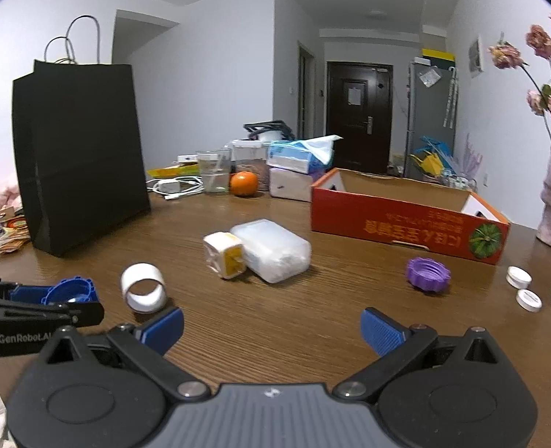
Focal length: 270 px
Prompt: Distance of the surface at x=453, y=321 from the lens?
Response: 22.2 centimetres

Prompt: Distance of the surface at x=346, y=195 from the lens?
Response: 39.2 centimetres

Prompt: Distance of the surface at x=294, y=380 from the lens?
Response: 17.3 centimetres

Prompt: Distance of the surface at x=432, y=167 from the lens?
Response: 232.5 centimetres

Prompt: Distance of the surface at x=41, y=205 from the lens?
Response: 31.2 centimetres

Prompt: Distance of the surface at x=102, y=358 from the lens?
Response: 6.9 centimetres

